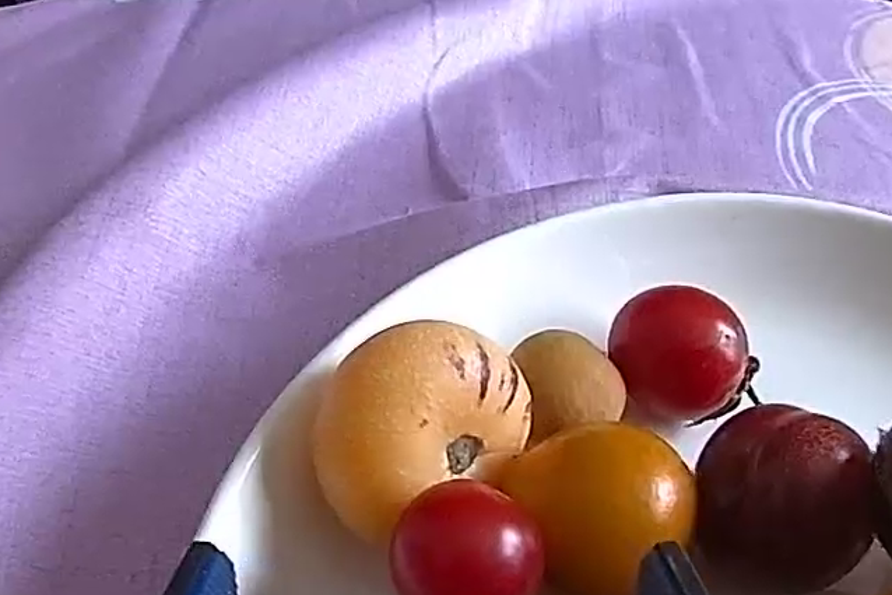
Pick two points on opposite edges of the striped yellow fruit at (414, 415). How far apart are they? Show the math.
Real span ≈ 4.5 cm
Endpoints: (319, 486), (503, 350)
Span in pixels = √((503 − 319)² + (486 − 350)²) = 229 px
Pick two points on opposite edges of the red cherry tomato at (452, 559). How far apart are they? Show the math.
Real span ≈ 2.6 cm
Endpoints: (389, 559), (544, 559)
Span in pixels = 544 − 389 = 155 px
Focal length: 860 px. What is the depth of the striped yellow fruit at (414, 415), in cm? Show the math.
Distance = focal length × real span / span in pixels = 860 × 4.5 / 229 = 16.9 cm
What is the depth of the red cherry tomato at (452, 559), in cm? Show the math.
Distance = focal length × real span / span in pixels = 860 × 2.6 / 155 = 14.4 cm
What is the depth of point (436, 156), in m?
0.30
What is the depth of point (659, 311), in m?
0.19
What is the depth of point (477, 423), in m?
0.16
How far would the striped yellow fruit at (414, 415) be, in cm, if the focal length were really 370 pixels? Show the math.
Distance = focal length × real span / span in pixels = 370 × 4.5 / 229 = 7.3 cm
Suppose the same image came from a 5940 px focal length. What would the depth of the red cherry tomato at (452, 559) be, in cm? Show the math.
Distance = focal length × real span / span in pixels = 5940 × 2.6 / 155 = 99.6 cm
